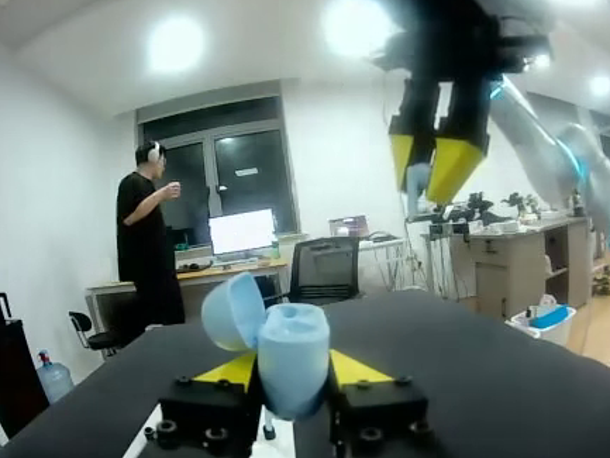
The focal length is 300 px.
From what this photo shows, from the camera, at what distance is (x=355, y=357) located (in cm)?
37.6

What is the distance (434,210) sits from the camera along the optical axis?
2181mm

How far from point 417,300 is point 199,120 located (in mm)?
2921

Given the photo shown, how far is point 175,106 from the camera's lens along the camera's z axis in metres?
2.690

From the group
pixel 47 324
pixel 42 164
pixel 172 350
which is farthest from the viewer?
pixel 42 164

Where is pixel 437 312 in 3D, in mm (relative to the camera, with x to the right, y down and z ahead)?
(244, 149, 490)

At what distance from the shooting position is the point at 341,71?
8.896 ft

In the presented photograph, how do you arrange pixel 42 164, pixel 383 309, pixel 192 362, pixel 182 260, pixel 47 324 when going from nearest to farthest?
pixel 192 362, pixel 383 309, pixel 47 324, pixel 42 164, pixel 182 260

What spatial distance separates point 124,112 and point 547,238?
384.8cm

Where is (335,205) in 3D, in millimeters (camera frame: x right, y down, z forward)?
(294, -228, 2805)

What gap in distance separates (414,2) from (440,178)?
98 mm

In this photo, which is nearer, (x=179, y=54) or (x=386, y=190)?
(x=179, y=54)

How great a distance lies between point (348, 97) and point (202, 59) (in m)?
1.487

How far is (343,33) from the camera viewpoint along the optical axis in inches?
82.88

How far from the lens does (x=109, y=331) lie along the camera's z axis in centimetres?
161.0

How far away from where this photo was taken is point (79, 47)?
141.7cm

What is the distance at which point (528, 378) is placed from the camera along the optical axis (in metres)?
0.211

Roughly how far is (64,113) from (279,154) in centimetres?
212.9

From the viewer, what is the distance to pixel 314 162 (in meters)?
2.797

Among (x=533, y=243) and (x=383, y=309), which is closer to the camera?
(x=383, y=309)

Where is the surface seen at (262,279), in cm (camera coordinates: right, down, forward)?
(-29.9, 35.9, 206.8)

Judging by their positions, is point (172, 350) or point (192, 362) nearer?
point (192, 362)

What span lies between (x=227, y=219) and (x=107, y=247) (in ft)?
3.944
